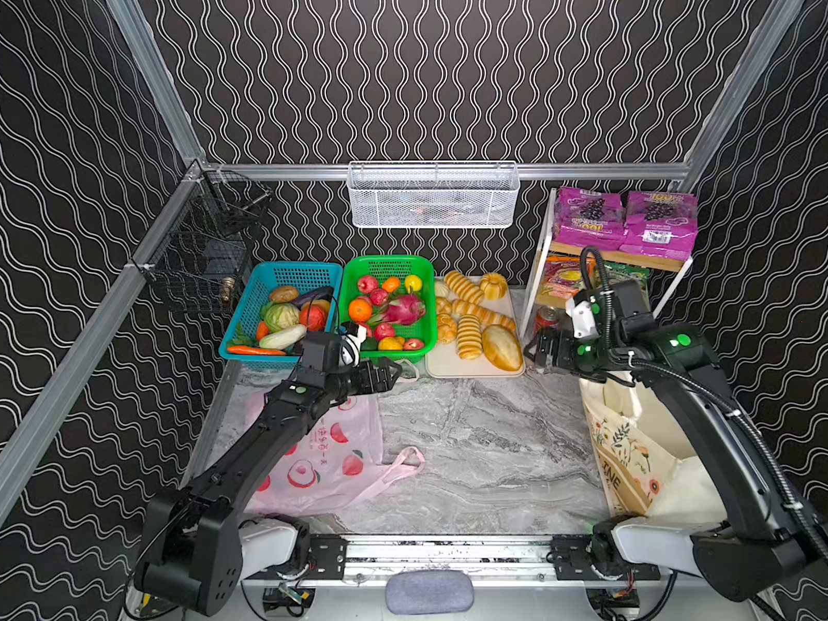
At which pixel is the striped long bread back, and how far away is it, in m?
(463, 286), 1.176 m
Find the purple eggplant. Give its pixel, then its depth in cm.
(325, 292), 116.0 cm
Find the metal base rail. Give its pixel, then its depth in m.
(562, 557), 0.754 m
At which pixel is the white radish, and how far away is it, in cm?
(292, 335), 102.7 cm
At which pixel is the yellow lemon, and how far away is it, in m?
(411, 283), 1.176 m
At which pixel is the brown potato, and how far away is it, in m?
(282, 293), 1.158 m
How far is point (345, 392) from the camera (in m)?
0.715
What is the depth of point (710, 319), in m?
0.888
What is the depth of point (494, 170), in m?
0.928
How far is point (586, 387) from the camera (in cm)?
77.1
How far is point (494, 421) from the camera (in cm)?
94.8
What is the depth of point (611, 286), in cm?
52.8
